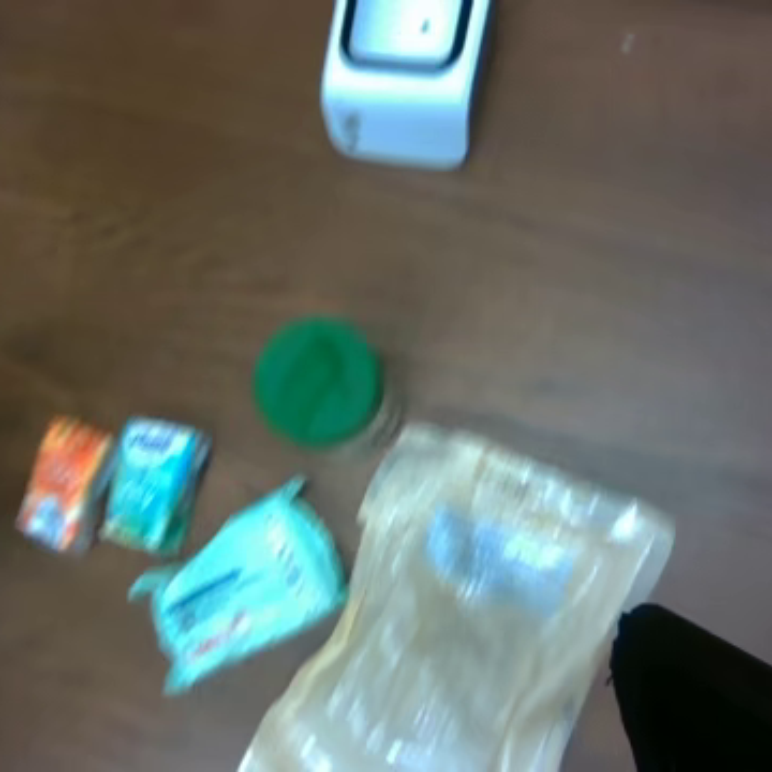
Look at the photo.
If someone blew on the teal wipes pack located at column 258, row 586 from the side facing away from the middle of the photo, which way would it drift in the image, right or left?
(a) left
(b) right
=> b
Reading the photo right to left like a line of Arabic text, do you come to the teal wipes pack after or before the photo's centre?
(a) after
(b) before
=> a
